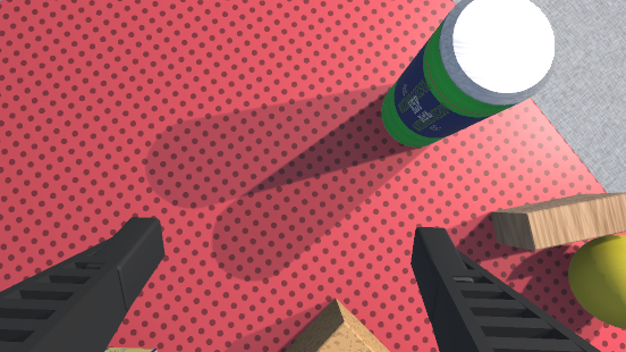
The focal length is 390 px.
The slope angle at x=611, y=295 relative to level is 51 degrees.
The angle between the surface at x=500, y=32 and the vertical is 90 degrees.
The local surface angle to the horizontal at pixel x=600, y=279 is 63 degrees.
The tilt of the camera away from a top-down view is 4 degrees.
